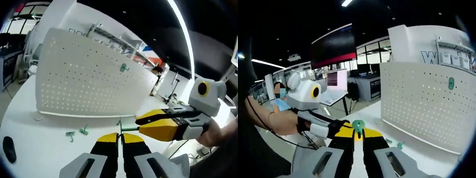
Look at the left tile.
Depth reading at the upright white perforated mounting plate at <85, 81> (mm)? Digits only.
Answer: 343
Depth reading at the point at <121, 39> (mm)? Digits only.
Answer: 2302
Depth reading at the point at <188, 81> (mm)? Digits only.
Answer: 4143
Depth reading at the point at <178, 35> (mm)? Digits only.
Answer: 1803
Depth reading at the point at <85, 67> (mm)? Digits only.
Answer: 316
